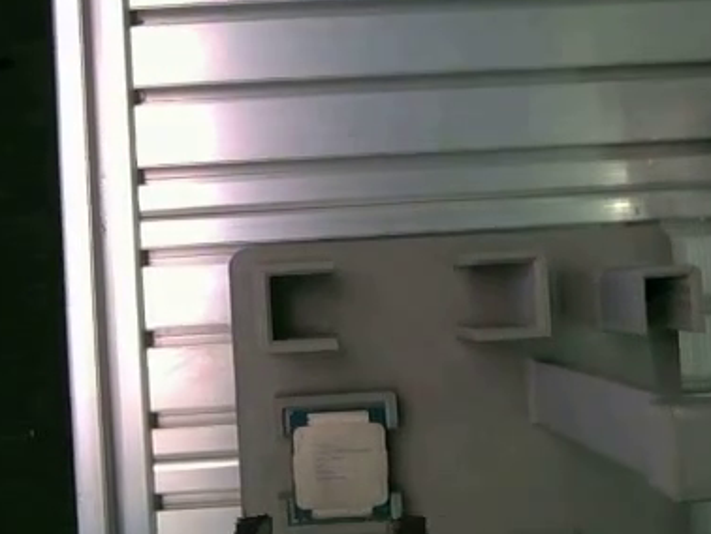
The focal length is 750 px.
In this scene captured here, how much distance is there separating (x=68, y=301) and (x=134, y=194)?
6.1cm

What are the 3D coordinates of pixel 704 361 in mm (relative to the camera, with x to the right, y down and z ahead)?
(173, 47, 387)

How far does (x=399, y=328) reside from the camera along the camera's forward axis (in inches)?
14.33

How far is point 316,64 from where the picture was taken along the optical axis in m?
0.37

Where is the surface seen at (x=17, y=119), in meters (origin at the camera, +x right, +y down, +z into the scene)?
(-0.536, -0.235, 1.134)

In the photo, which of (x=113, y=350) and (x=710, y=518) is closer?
(x=113, y=350)

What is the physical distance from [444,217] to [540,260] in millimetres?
60

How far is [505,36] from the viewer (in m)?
0.38

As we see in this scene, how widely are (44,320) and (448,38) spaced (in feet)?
3.13

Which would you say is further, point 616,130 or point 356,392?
point 616,130

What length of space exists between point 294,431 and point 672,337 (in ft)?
0.63

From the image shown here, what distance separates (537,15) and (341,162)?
0.12m

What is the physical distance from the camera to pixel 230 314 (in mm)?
361

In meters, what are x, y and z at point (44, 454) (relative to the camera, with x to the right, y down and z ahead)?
(-0.491, 0.296, 1.138)

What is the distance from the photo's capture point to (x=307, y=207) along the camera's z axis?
0.37 meters

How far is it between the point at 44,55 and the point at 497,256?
40.69 inches

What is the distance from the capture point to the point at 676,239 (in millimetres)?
387

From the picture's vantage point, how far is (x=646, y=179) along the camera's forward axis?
15.20 inches

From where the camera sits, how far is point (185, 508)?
0.36m

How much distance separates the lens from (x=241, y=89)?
1.198 ft
